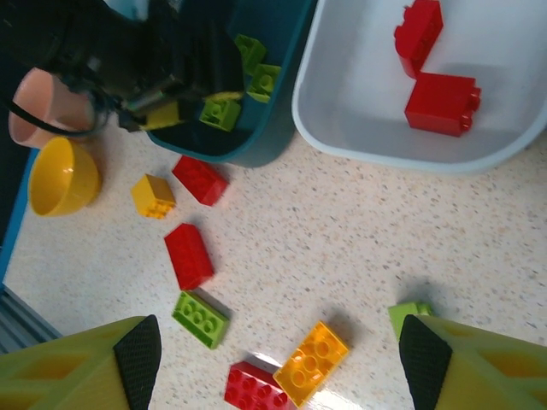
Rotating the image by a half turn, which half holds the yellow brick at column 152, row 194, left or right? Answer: Right.
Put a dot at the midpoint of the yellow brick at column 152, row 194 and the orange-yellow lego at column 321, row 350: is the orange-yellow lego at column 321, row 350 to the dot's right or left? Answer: Right.
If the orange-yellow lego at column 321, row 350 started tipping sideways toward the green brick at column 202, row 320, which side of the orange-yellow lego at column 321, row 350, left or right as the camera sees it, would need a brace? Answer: Left.
